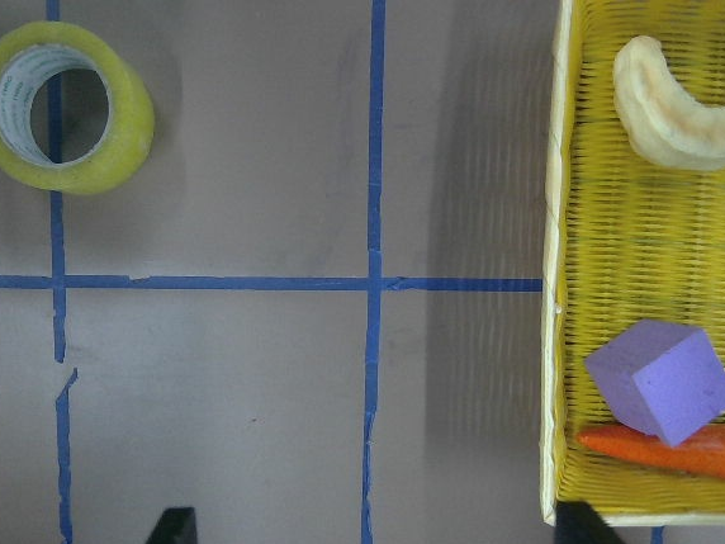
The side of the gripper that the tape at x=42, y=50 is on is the left.
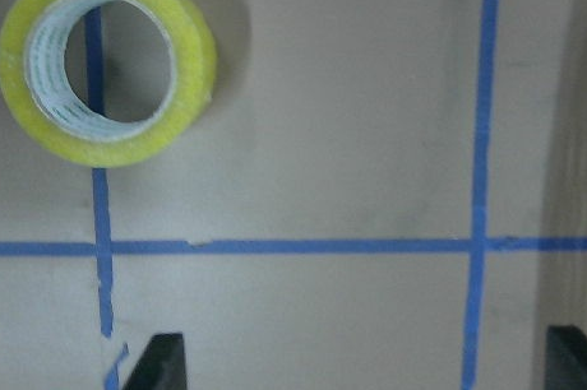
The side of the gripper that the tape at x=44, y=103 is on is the left.
